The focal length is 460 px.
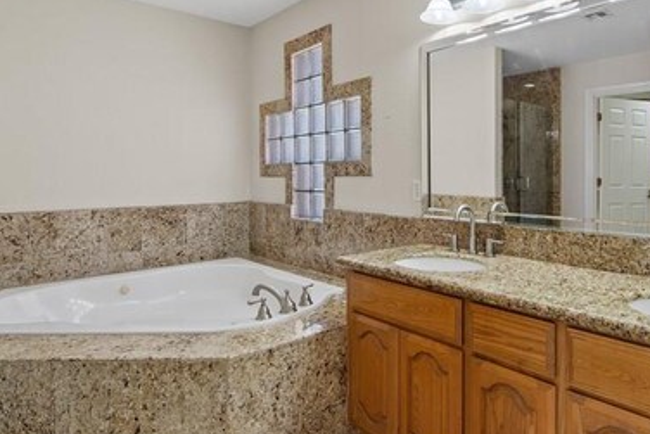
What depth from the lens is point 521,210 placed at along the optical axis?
79.1 inches

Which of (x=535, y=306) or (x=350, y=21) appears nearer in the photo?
(x=535, y=306)

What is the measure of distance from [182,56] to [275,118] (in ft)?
2.80

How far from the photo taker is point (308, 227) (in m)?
3.47

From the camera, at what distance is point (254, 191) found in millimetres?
4172

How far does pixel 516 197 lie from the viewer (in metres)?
2.03

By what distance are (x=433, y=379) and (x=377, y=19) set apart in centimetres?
202

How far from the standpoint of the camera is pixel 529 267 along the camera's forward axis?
1.81 m

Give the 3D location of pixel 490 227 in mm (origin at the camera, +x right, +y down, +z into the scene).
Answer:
(793, 48, 2123)

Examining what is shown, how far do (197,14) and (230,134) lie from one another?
38.8 inches

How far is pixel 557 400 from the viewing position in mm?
1348

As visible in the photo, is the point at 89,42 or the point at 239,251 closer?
the point at 89,42

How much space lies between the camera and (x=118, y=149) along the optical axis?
142 inches

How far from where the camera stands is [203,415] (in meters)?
2.05

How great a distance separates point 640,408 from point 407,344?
2.97 feet

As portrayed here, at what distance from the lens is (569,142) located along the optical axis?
179cm

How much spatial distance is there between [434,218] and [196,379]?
4.20ft

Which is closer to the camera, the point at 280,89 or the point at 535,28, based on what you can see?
the point at 535,28

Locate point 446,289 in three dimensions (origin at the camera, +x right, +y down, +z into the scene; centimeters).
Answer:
(45, 26, 167)

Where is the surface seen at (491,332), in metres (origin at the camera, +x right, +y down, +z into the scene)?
(0.57, 0.38, 1.54)

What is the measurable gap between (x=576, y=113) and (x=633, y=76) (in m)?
0.27

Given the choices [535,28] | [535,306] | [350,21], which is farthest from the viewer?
[350,21]

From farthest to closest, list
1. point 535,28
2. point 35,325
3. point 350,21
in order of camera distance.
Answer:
point 350,21
point 35,325
point 535,28
